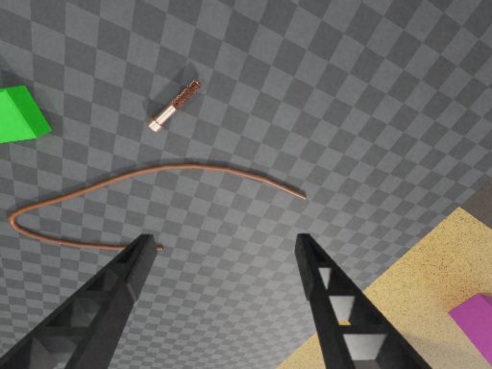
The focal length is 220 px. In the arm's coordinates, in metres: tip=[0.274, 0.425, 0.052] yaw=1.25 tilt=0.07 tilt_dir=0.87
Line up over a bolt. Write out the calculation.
Bolt: at (173, 107)
Going straight down, the gripper lands at: (226, 150)
Offset right in the image ≈ -0.042 m
Offset up in the image ≈ 0.045 m
Image right, in the arm's axes = (cos(yaw), sin(yaw)) = (cos(1.25), sin(1.25)) = (0.315, 0.949)
Image up, in the arm's axes = (-sin(yaw), cos(yaw)) = (-0.949, 0.315)
Move = offset right * image right + offset up * image up = -0.042 * (0.315, 0.949) + 0.045 * (-0.949, 0.315) = (-0.056, -0.026) m
Target = tip + move = (0.274, 0.425) + (-0.056, -0.026) = (0.218, 0.399) m
Length of the move = sqrt((-0.056)^2 + (-0.026)^2) = 0.062 m
Lined up before moving (within 0.02 m)? 0.062 >= 0.02, so no
